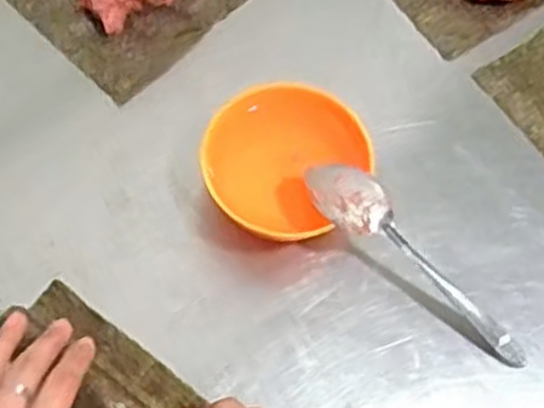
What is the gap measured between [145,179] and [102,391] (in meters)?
0.15

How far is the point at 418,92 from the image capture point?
59.4cm

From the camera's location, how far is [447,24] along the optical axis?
0.62 metres

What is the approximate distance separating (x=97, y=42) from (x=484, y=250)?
0.30m

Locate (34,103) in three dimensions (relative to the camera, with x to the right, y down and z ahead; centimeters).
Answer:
(-16.6, -7.1, 56.9)

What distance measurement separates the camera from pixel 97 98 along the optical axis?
1.879ft

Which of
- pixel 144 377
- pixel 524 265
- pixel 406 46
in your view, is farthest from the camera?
pixel 406 46

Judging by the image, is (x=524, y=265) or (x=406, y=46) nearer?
(x=524, y=265)

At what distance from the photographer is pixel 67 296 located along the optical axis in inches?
20.04

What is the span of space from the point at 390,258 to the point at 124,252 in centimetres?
17.4

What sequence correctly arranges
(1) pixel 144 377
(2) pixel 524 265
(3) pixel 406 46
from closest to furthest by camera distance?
(1) pixel 144 377 → (2) pixel 524 265 → (3) pixel 406 46

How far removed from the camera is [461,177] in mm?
575

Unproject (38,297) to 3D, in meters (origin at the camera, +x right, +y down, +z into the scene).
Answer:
(-0.148, 0.059, 0.507)

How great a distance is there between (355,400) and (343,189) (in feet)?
0.42

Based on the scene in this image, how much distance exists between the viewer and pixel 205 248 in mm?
532

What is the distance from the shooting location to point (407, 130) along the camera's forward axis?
581 mm

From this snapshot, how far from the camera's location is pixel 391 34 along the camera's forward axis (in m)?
0.62

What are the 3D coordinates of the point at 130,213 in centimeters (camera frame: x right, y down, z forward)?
(-9.3, 0.6, 53.5)

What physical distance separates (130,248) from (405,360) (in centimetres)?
18.7

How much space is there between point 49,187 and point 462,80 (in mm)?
297

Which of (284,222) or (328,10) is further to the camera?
(328,10)

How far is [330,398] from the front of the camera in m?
0.50

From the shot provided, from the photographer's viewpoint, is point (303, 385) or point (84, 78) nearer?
point (303, 385)
